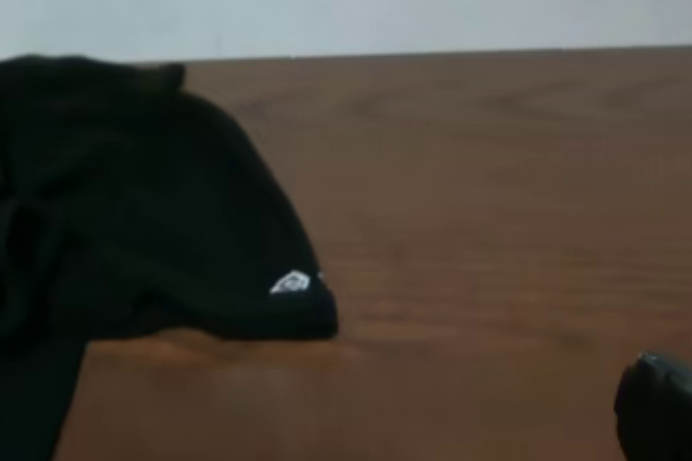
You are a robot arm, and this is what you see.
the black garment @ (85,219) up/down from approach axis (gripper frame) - Down 13.4 centimetres
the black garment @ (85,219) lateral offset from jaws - Left 11.8 centimetres
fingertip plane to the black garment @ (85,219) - 25.9 centimetres
